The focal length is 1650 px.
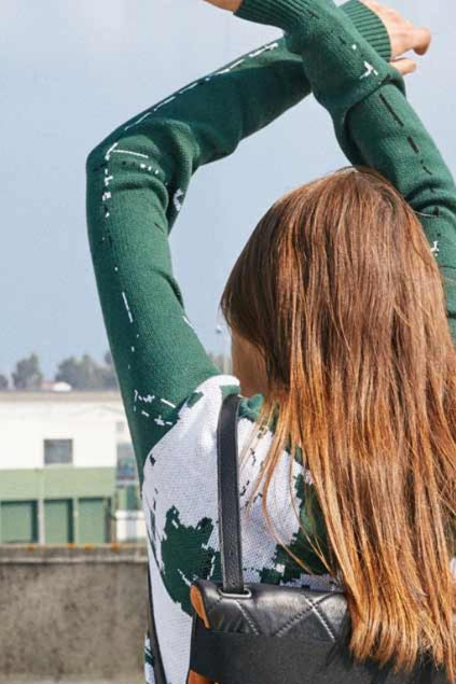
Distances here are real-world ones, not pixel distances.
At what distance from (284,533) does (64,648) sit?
11.4 meters

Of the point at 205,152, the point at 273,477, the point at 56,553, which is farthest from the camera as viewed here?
the point at 56,553

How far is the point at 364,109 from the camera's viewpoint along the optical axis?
2031mm

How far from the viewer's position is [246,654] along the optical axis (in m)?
1.59

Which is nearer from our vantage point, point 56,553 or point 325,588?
point 325,588

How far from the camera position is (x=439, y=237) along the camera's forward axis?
2.07 metres

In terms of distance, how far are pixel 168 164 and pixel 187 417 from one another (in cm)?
36

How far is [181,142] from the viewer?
1.92 m

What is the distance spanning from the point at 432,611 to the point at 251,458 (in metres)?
0.24

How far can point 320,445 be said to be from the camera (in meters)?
1.66

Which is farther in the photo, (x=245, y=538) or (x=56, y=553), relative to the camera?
(x=56, y=553)

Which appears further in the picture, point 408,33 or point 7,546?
point 7,546

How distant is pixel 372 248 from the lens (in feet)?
5.75

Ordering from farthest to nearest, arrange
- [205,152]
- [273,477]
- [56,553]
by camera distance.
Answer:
[56,553] → [205,152] → [273,477]

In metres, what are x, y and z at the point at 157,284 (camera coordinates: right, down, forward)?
(-0.08, -0.06, 1.80)

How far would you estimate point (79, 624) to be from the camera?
41.8 feet

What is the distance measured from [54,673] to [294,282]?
11411 mm

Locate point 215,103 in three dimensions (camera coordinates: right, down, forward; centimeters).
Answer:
(-2, -28, 197)

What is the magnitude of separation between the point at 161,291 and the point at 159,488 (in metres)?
0.22

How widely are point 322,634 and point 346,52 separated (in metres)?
0.74

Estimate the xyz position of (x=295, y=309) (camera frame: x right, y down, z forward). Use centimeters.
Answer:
(7, -3, 173)

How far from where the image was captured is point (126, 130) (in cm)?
192

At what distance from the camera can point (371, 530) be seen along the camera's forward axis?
1640 millimetres
